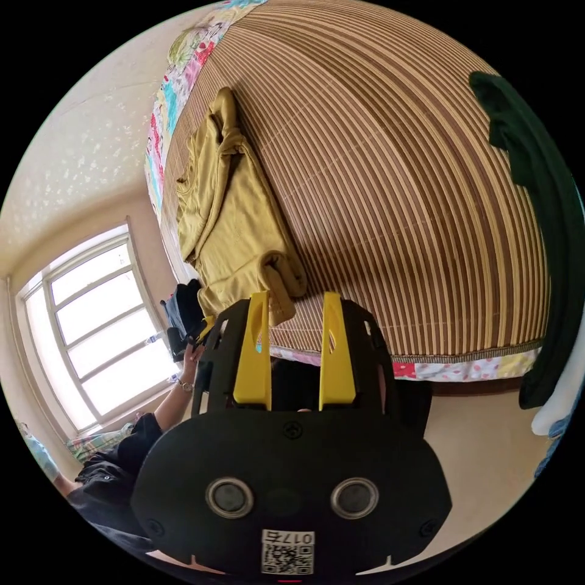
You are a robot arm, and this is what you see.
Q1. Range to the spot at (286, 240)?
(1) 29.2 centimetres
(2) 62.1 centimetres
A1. 1

